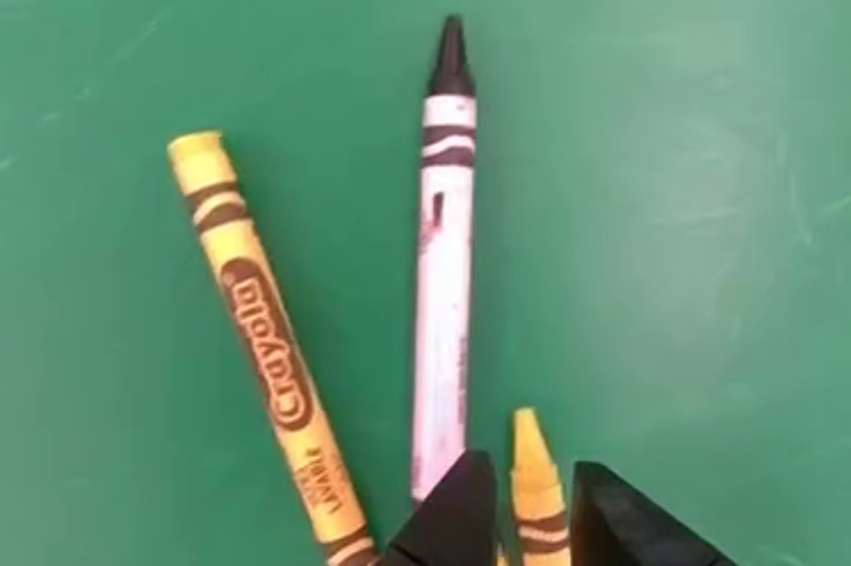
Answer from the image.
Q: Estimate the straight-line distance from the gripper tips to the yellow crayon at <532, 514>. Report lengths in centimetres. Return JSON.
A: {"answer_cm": 2.1}
